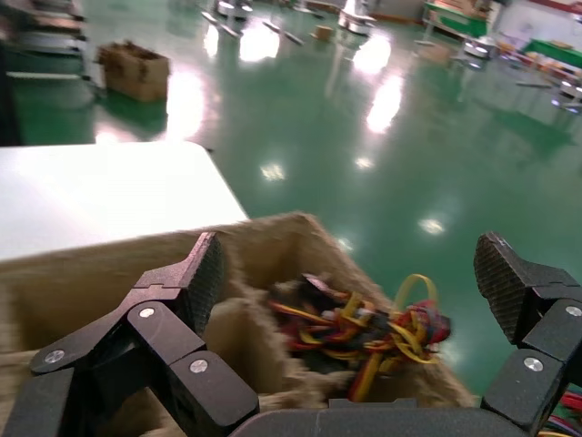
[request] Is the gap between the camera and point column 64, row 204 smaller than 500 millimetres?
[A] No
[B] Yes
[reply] [A] No
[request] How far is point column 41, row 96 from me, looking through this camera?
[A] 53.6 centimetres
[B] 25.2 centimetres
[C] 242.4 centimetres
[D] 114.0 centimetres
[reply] [C] 242.4 centimetres
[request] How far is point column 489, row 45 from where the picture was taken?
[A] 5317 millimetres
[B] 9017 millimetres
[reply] [A] 5317 millimetres
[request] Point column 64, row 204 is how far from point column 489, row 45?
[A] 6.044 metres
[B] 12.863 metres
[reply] [A] 6.044 metres
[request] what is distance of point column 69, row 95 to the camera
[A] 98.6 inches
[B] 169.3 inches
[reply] [A] 98.6 inches
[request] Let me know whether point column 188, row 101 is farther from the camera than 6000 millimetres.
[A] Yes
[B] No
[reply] [B] No
